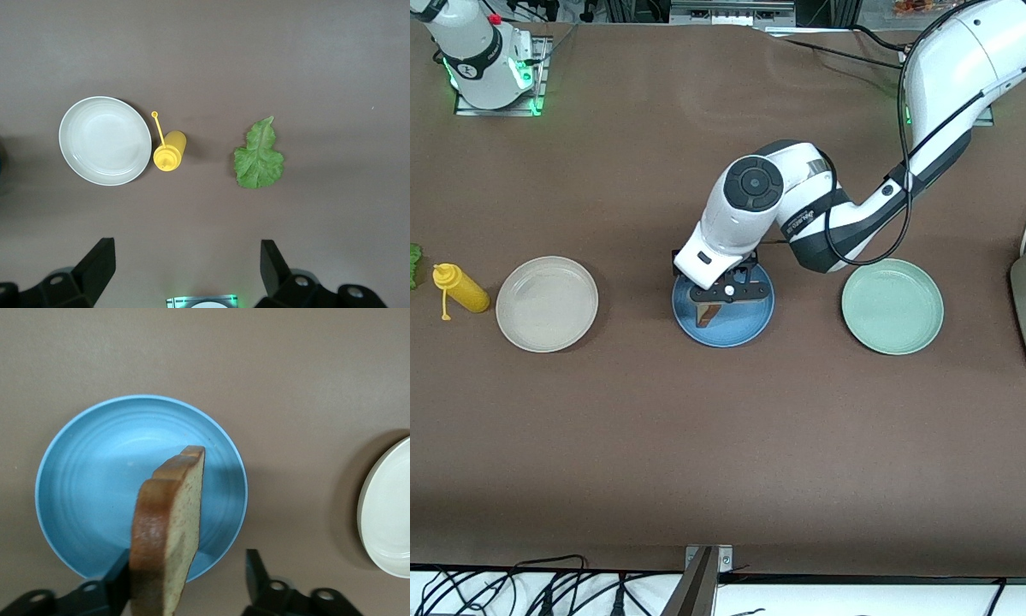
The gripper is lined up with the upright brown wholemeal bread slice near (168, 533) once it moves 0.7 cm left and 3.6 cm up.
From the lens, the round mid-blue plate near (77, 494) is about 24.3 cm away.
In the wrist camera view, aligning the jaws with the round mid-blue plate near (77, 494) takes a move of 11.7 cm left and 2.6 cm up.
